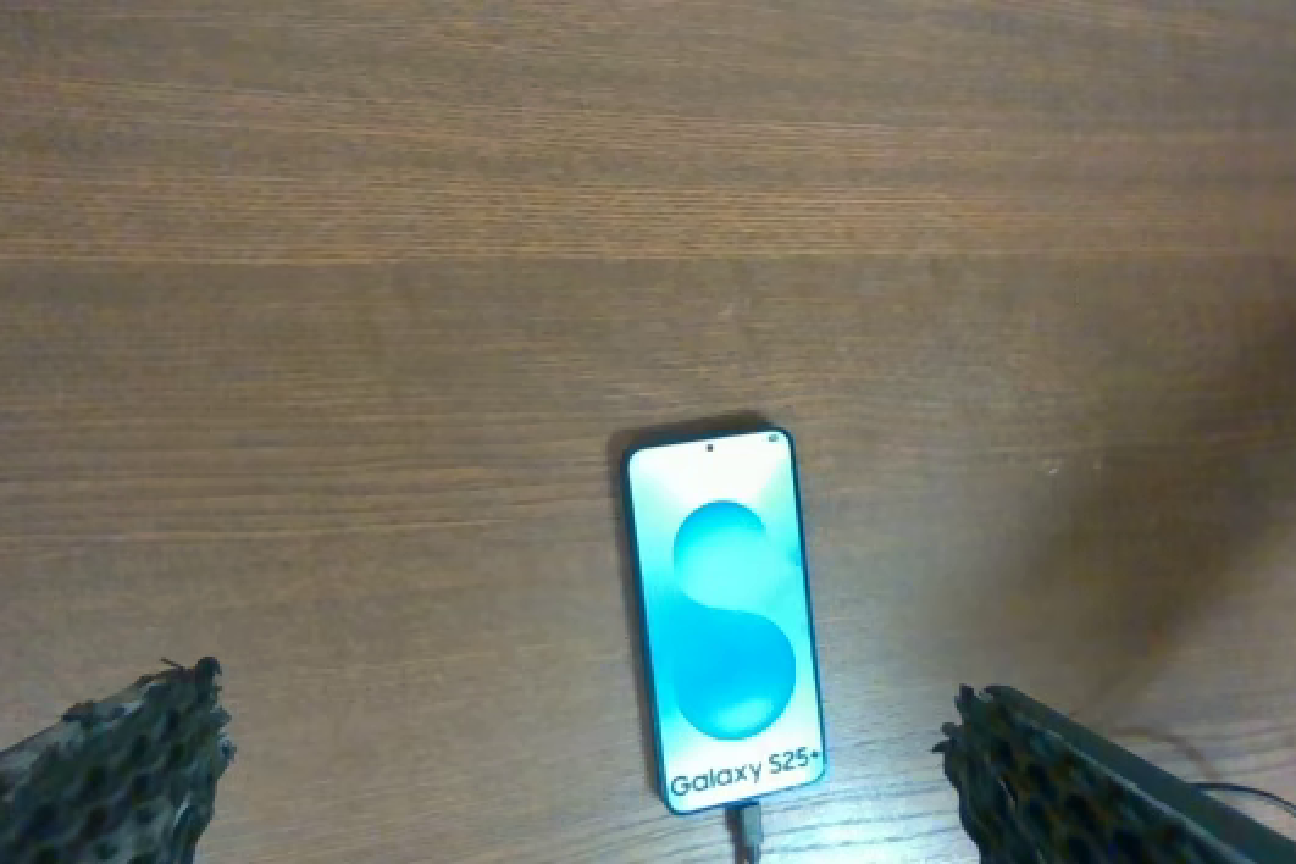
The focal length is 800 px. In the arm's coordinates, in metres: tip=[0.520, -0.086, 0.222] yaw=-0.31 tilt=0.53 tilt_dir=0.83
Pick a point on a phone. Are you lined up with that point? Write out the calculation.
Phone: at (730, 626)
Going straight down, the gripper lands at: (462, 536)
Offset right in the picture ≈ 0.111 m
Offset up in the picture ≈ -0.037 m
Picture right, in the arm's axes = (cos(yaw), sin(yaw)) = (cos(-0.31), sin(-0.31)) = (0.952, -0.305)
Picture up, in the arm's axes = (-sin(yaw), cos(yaw)) = (0.305, 0.952)
Move = offset right · picture right + offset up · picture up = 0.111 · (0.952, -0.305) + (-0.037) · (0.305, 0.952) = (0.094, -0.069) m
Target = tip + move = (0.520, -0.086) + (0.094, -0.069) = (0.614, -0.155) m
Length of the move = √(0.094² + (-0.069)²) = 0.117 m
Lined up (within 0.02 m)? 0.117 ≥ 0.02, so no
